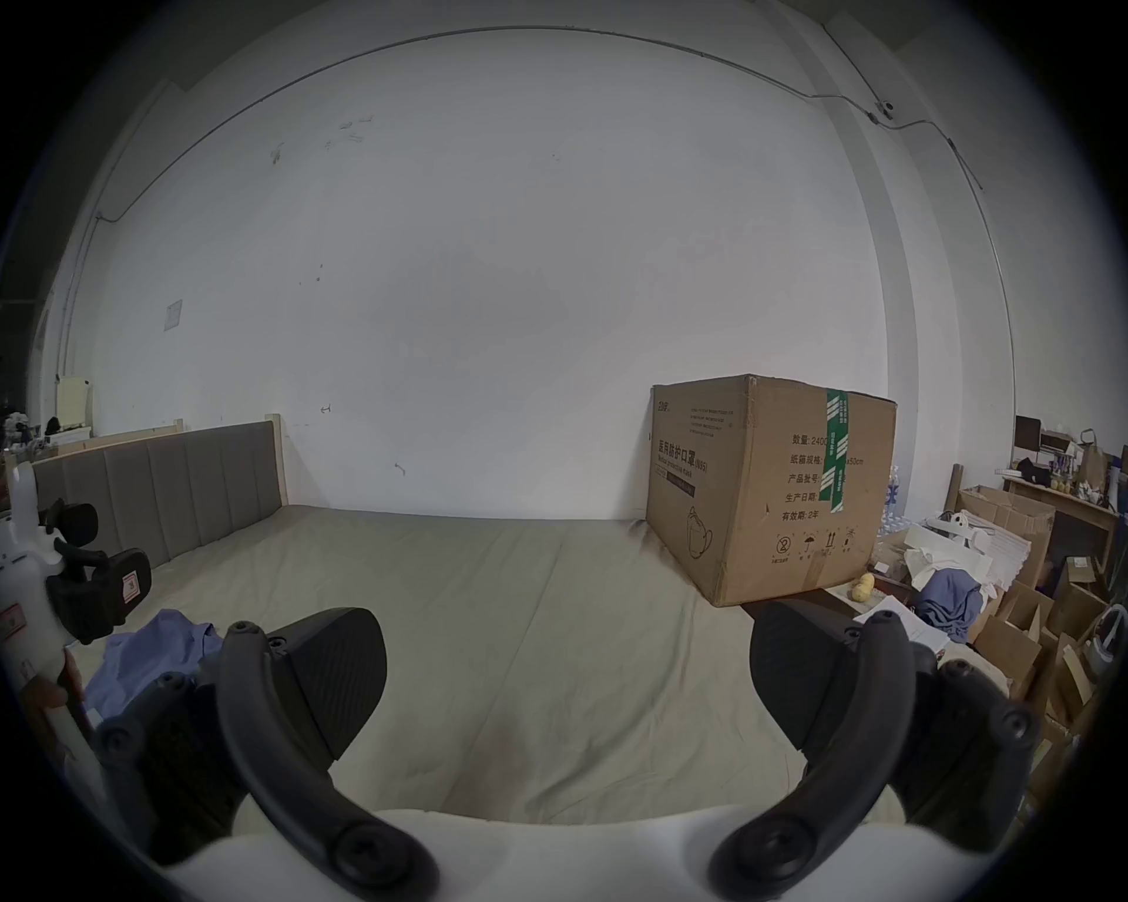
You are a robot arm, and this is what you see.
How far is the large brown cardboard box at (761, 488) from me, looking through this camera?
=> 599 mm.
